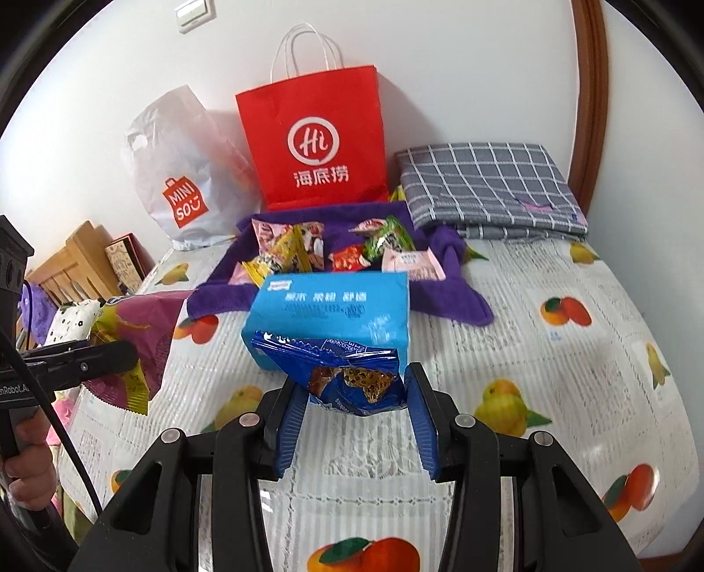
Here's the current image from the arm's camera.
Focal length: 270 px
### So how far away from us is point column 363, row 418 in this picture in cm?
approx. 22.0 cm

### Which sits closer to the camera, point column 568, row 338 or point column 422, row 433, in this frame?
point column 422, row 433

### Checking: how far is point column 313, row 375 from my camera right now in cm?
approx. 9.8 cm

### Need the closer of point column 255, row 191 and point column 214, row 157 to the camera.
point column 214, row 157

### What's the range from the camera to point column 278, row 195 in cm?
approx. 45.5 cm

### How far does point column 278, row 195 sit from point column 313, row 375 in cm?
approx. 43.8 cm

